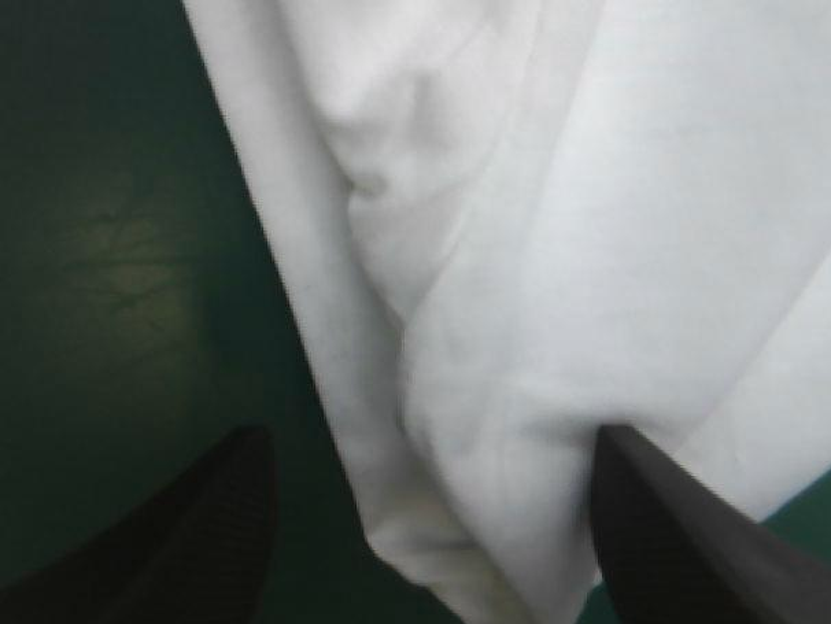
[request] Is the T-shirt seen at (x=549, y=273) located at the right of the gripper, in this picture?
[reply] Yes
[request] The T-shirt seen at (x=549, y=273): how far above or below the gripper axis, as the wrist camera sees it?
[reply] 35 mm up
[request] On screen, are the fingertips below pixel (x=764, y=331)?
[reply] Yes
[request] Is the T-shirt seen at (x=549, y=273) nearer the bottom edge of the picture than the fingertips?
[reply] No
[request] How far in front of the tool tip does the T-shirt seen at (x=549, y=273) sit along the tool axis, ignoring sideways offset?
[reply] 7 mm
